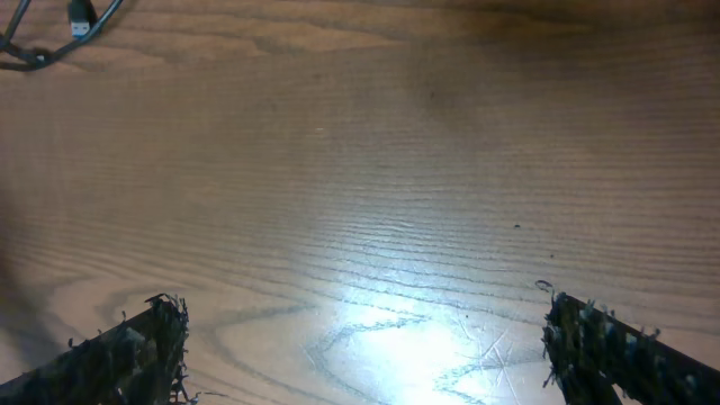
### Can you see if the plug at <83, 24> is left of the fingertips?
Yes.

### Along the line the hand is pointing, how far ahead of the fingertips does the plug at <83, 24> lie?
About 24.7 cm.

### Tell me the up/down offset of the plug at <83, 24> relative to the end effector's line of sight in the wrist image.
Up 8.0 cm.

